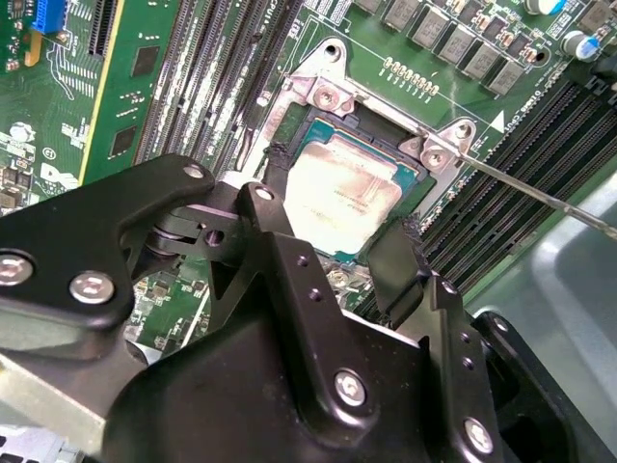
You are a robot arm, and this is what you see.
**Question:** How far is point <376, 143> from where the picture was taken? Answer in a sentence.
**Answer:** It's about 5.6in away.

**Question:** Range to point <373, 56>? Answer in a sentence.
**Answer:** The depth is 5.0in.

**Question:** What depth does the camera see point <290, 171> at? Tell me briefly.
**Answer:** Roughly 5.7in from the viewpoint.

